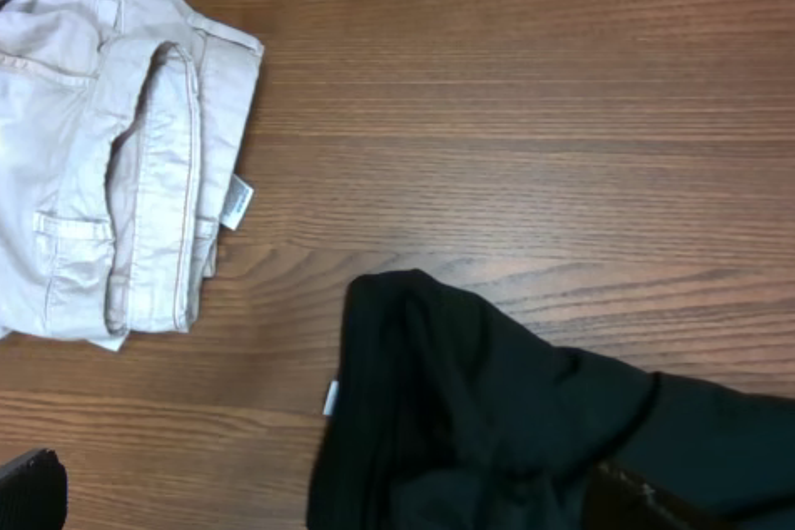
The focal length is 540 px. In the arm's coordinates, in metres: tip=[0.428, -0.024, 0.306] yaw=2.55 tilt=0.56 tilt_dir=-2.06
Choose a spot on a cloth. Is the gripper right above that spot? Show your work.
Cloth: at (52, 97)
Spot straight below the gripper: (353, 376)
Offset right in the picture: about -0.201 m
Offset up in the picture: about 0.186 m
Picture right, in the arm's axes = (cos(yaw), sin(yaw)) = (cos(2.55), sin(2.55)) = (-0.830, 0.558)
Picture up, in the arm's axes = (-sin(yaw), cos(yaw)) = (-0.558, -0.830)
Move = offset right * picture right + offset up * picture up = -0.201 * (-0.830, 0.558) + 0.186 * (-0.558, -0.830) = (0.063, -0.267) m
Target = tip + move = (0.428, -0.024) + (0.063, -0.267) = (0.491, -0.291) m
Length of the move = sqrt(0.063^2 + (-0.267)^2) = 0.274 m
Lined up (within 0.02 m)? 0.274 >= 0.02, so no
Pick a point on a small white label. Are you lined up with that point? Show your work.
Small white label: at (237, 198)
Spot straight below the gripper: (353, 376)
Offset right in the picture: about -0.087 m
Offset up in the picture: about 0.133 m
Picture right, in the arm's axes = (cos(yaw), sin(yaw)) = (cos(2.55), sin(2.55)) = (-0.830, 0.558)
Picture up, in the arm's axes = (-sin(yaw), cos(yaw)) = (-0.558, -0.830)
Move = offset right * picture right + offset up * picture up = -0.087 * (-0.830, 0.558) + 0.133 * (-0.558, -0.830) = (-0.002, -0.159) m
Target = tip + move = (0.428, -0.024) + (-0.002, -0.159) = (0.426, -0.183) m
Length of the move = sqrt((-0.002)^2 + (-0.159)^2) = 0.159 m
Lined up (within 0.02 m)? 0.159 >= 0.02, so no
